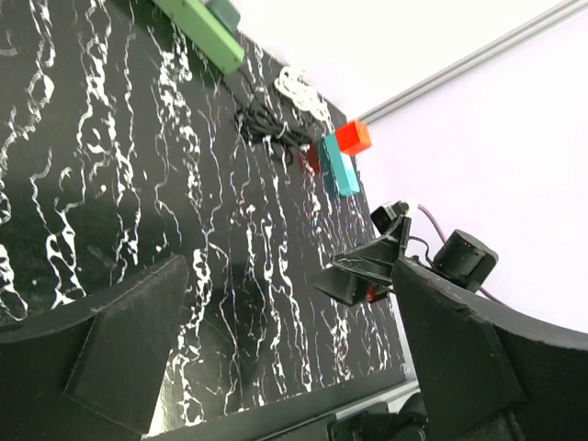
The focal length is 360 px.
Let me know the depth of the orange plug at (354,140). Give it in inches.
33.3in
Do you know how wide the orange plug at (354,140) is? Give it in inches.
2.9in
